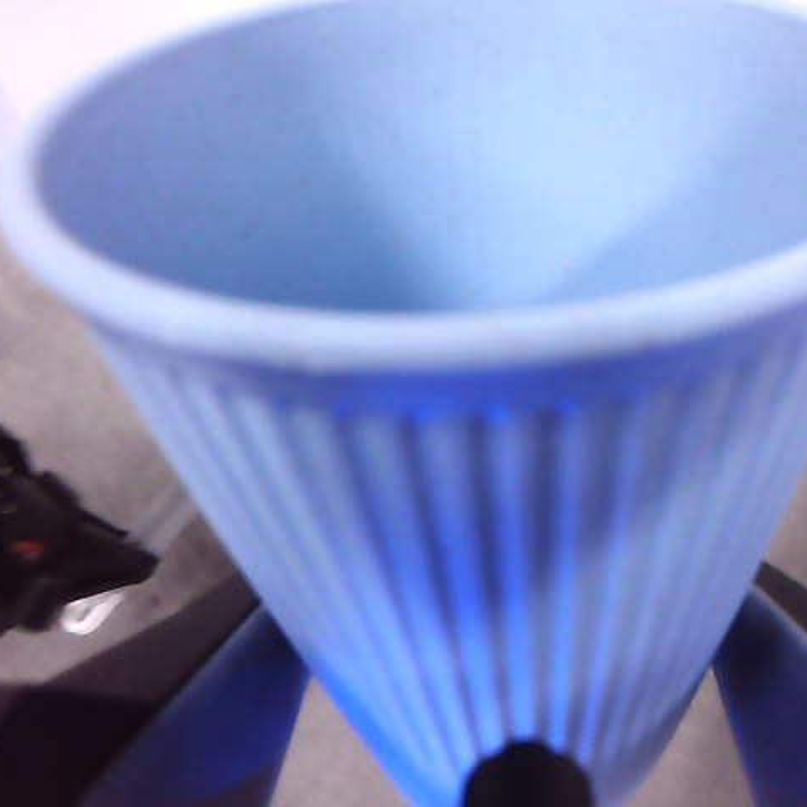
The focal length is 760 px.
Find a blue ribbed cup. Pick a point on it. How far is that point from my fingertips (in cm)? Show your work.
Where the fingertips would meet: at (513, 547), depth ≈ 13.4 cm
Blue ribbed cup: at (479, 301), depth ≈ 12.8 cm
Forward = object depth − fingertip depth = 12.8 − 13.4 = -0.6 cm
Right of the fingertips ≈ -0.6 cm
Down from the fingertips ≈ -4.3 cm
Straight-line distance = √(forward² + right² + down²) = √((-0.6)² + (-0.6)² + (-4.3)²) = 4.4 cm
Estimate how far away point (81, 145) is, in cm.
7.7
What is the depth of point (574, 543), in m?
0.062
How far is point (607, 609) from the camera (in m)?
0.070
